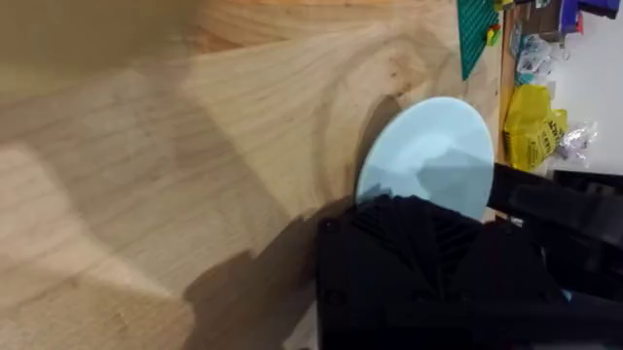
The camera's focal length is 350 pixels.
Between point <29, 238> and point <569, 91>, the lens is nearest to point <29, 238>.
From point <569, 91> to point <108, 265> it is 221.0 centimetres.
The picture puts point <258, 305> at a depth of 14.2 centimetres.
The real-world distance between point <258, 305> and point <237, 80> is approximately 8.7 centimetres.
